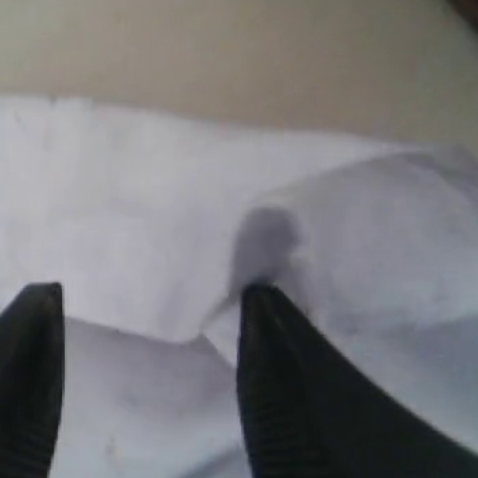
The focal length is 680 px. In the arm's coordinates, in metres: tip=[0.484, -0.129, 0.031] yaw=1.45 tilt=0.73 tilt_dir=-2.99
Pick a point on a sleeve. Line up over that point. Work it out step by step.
Sleeve: pixel (70, 199)
Where the gripper would land: (198, 348)
Error right in the image ≈ -0.035 m
Error up in the image ≈ 0.039 m
Image right, in the arm's axes = (cos(yaw), sin(yaw)) = (cos(1.45), sin(1.45)) = (0.121, 0.993)
Image up, in the arm's axes = (-sin(yaw), cos(yaw)) = (-0.993, 0.121)
Move = error right × image right + error up × image up = -0.035 × (0.121, 0.993) + 0.039 × (-0.993, 0.121) = (-0.043, -0.030) m
Goal = tip + move = (0.484, -0.129) + (-0.043, -0.030) = (0.441, -0.159) m
Distance to move = √((-0.043)² + (-0.030)²) = 0.052 m
Already lined up (within 0.02 m)? 0.052 ≥ 0.02, so no
